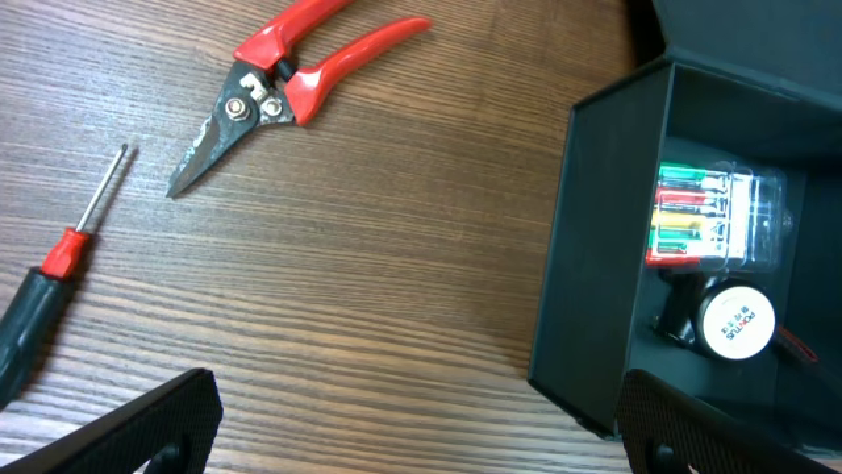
Looking through the camera, the box at 734,98 is about 222 millimetres away.
The pliers at 255,105 lie to the gripper's left.
The lateral move that lines the hand up with the box at 734,98 is 165 millimetres right.
To bring the tool in line with the screwdriver at 45,291, nudge it left.
The fingertips would draw level with the pliers at 255,105 after a forward move of 162 millimetres.
The forward offset of the screwdriver at 45,291 from the gripper's fingertips along the gripper's pointing direction is 101 millimetres.
